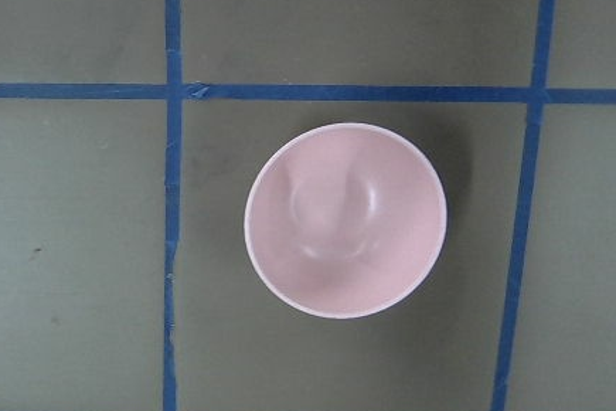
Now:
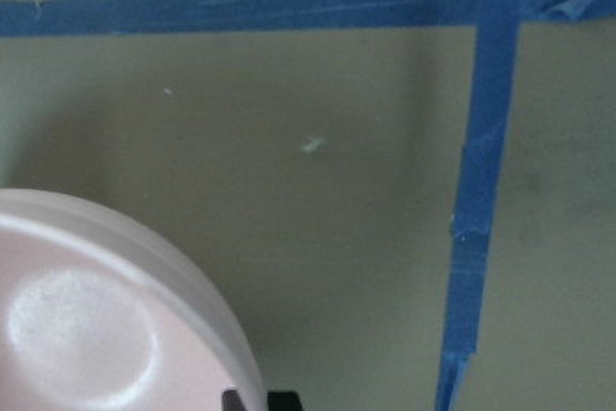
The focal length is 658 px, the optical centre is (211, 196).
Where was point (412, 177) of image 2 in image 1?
[147, 160]
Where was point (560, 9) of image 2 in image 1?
[195, 94]
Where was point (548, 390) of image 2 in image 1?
[212, 257]
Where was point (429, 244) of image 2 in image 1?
[156, 189]
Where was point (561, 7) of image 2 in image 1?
[195, 94]
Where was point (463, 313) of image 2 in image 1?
[173, 221]
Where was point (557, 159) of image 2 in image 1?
[202, 153]
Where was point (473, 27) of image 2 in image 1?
[165, 100]
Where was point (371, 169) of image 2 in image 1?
[130, 156]
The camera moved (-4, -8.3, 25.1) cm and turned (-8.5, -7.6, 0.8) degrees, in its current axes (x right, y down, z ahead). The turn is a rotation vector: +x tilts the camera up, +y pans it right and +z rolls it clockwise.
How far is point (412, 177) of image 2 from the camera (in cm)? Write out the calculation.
In image 1: (147, 160)
Lens distortion: small
Corrected for the turn = (147, 160) rotated by (8.5, 7.6, -0.8) degrees = (233, 61)
Shift in x = 233 - 412 = -179 px
Pixels from centre = 233 - 211 = 22 px
Depth = (focal length * move right - pixels from centre * move ahead) / shift = (658 * (-4) - 22 * 25.1) / (-179) = (-2632 - 552.2) / (-179) = -3184.2 / (-179) = 17.8 cm
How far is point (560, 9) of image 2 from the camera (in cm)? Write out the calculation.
In image 1: (195, 94)
Lens distortion: small
Corrected for the turn = (195, 94) rotated by (8.5, 7.6, -0.8) degrees = (282, -10)
Shift in x = 282 - 560 = -278 px
Pixels from centre = 282 - 211 = 71 px
Depth = (focal length * move right - pixels from centre * move ahead) / shift = (658 * (-4) - 71 * 25.1) / (-278) = (-2632 - 1782.1) / (-278) = -4414.1 / (-278) = 15.9 cm
